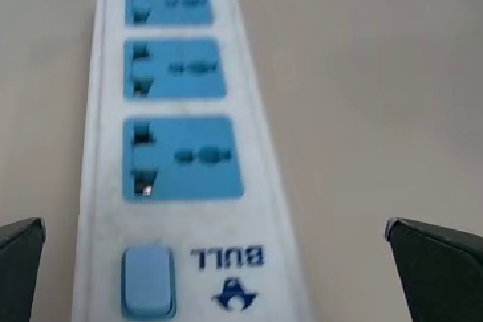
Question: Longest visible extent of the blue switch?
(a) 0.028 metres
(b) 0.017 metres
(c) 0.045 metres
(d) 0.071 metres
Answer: b

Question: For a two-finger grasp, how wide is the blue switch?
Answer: 0.012 metres.

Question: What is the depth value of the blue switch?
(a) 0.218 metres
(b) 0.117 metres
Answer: b

